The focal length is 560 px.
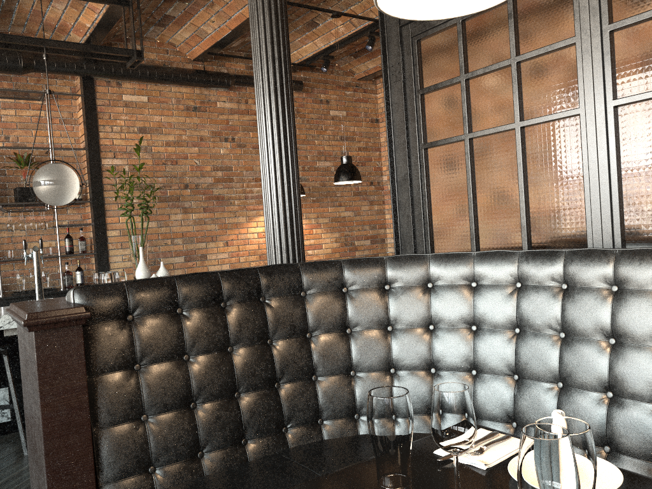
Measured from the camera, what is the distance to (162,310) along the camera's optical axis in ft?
6.74

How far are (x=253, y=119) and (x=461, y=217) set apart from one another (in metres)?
4.83

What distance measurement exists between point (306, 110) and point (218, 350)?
6.04m

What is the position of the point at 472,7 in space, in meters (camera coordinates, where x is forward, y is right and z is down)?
(1.21, 0.31, -0.51)

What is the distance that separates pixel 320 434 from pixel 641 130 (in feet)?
5.72

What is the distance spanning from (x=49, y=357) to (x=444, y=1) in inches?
58.9

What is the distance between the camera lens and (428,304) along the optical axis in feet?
7.67

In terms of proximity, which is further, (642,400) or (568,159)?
(568,159)

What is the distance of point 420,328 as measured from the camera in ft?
7.67

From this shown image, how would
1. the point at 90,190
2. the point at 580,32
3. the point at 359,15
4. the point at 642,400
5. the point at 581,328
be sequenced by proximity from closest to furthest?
the point at 642,400
the point at 581,328
the point at 580,32
the point at 359,15
the point at 90,190

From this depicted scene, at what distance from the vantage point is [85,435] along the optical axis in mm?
1786

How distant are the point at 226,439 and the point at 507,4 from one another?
230 cm

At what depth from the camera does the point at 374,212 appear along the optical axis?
8394 millimetres

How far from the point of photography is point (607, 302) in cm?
188

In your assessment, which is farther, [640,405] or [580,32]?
[580,32]

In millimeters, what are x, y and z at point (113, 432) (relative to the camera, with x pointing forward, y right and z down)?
(1877, -706, 623)

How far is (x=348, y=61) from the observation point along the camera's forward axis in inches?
311

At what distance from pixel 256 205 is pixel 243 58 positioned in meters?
1.80

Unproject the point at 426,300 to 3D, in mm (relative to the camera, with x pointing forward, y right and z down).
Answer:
(2341, 416, 231)

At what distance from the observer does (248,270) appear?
2.29 metres

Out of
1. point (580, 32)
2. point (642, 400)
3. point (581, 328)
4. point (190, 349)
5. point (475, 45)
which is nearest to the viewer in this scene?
point (642, 400)

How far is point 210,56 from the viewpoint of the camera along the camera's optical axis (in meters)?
6.69

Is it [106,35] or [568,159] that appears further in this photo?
[106,35]
